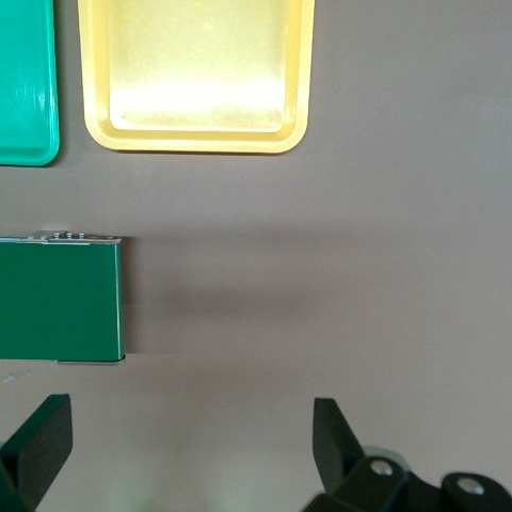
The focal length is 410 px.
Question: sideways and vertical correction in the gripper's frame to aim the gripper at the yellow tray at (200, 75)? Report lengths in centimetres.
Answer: Shift 1.5 centimetres to the left and 24.2 centimetres up.

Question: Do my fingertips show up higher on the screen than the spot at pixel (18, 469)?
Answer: Yes.

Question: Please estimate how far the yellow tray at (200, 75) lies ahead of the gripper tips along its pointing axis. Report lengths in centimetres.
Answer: Around 36.9 centimetres to go.

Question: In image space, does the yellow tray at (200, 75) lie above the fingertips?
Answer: Yes.

